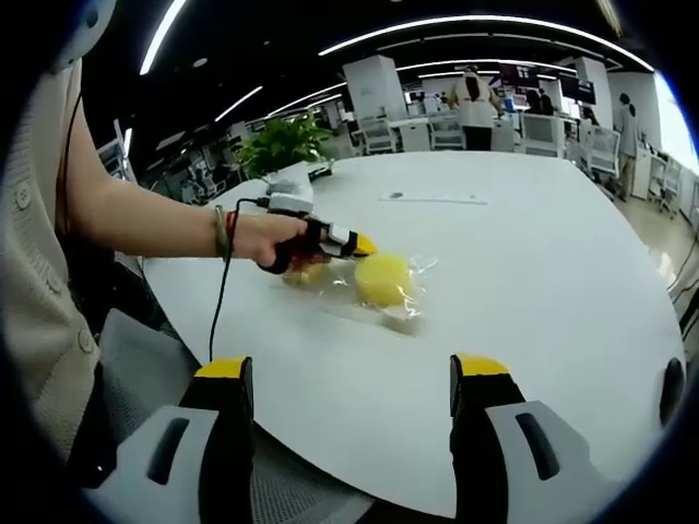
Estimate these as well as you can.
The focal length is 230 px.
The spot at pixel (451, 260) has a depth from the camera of 349 millimeters.
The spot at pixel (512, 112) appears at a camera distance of 2177 millimeters.
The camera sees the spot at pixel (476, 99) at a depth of 1803 millimeters.
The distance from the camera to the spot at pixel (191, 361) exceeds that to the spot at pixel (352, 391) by 87 millimeters.
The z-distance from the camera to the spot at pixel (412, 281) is 293 millimeters.
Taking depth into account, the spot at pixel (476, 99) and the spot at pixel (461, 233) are 2483 millimeters apart.
